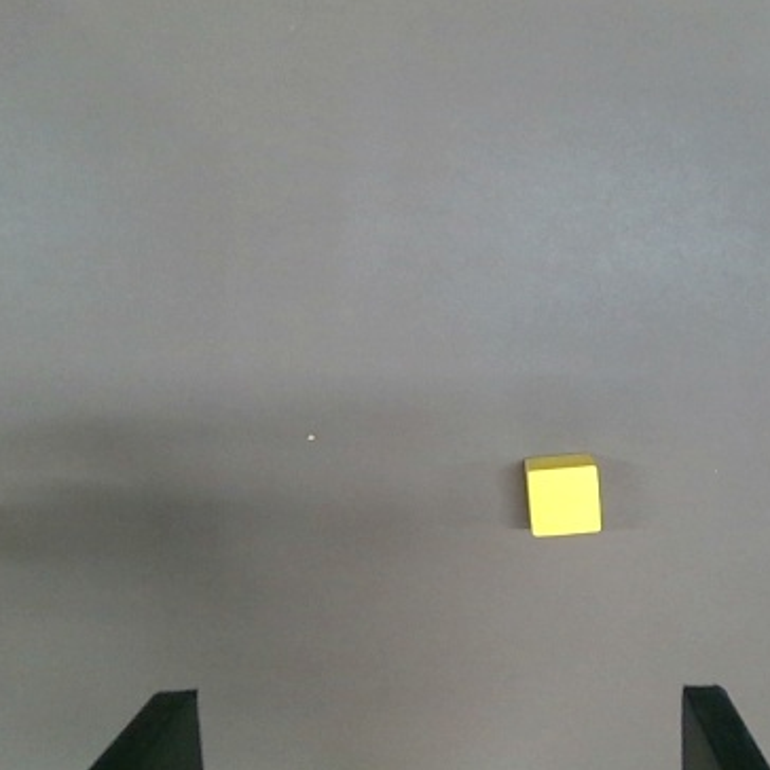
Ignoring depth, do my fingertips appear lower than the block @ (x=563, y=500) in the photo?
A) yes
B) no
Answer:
A)
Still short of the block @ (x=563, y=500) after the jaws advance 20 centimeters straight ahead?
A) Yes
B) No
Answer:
A)
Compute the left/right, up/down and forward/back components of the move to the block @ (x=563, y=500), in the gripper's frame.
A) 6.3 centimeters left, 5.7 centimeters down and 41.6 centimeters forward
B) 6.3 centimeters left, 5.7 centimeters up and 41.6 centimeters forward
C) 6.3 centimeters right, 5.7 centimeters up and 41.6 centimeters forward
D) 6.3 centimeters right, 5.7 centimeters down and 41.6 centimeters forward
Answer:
D)
